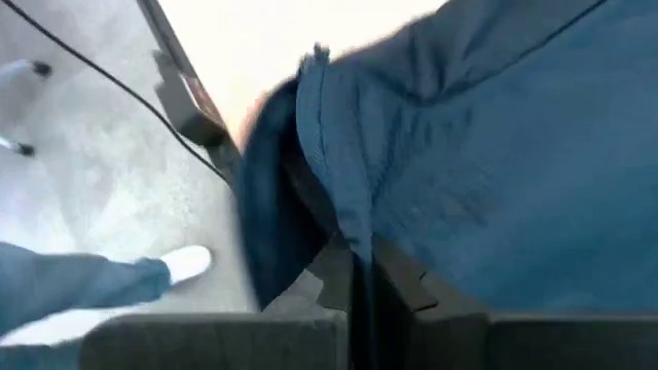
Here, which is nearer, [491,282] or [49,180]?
[491,282]

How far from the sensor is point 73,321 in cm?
125.0

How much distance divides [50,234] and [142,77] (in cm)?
75.4

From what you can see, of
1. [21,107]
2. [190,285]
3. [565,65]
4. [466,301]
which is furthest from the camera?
[21,107]

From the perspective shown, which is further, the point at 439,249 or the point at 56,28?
the point at 56,28

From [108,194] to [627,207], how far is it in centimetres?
158.1

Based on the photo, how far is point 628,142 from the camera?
0.19 m

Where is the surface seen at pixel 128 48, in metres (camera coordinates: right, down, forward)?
(-0.896, -0.625, 1.491)

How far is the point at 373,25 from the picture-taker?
0.30 meters

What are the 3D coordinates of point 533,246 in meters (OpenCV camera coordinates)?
(0.112, 0.032, 0.180)

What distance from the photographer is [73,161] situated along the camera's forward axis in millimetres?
1417

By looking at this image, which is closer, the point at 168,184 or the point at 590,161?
the point at 590,161

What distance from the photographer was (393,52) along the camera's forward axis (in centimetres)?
20.3

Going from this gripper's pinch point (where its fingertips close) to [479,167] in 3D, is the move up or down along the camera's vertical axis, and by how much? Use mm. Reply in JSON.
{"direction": "up", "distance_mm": 30}

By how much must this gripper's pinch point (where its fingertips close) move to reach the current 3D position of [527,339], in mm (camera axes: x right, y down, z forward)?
(10, -3, -75)

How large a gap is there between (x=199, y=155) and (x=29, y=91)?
3.163 ft

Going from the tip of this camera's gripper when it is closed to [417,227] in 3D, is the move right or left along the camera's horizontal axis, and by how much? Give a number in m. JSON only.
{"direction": "right", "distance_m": 0.038}

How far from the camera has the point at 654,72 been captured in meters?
0.19

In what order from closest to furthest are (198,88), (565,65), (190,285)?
(565,65)
(198,88)
(190,285)

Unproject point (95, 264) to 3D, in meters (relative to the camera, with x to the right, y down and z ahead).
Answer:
(-0.650, 0.217, 0.928)

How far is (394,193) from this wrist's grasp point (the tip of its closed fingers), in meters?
0.08

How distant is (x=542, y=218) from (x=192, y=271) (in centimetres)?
119.7

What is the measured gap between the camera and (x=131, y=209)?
1325 mm

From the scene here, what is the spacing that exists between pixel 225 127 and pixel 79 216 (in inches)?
55.86

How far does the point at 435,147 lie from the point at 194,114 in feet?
0.57

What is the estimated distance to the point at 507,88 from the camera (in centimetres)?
20.6

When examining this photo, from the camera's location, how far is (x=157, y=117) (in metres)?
1.40
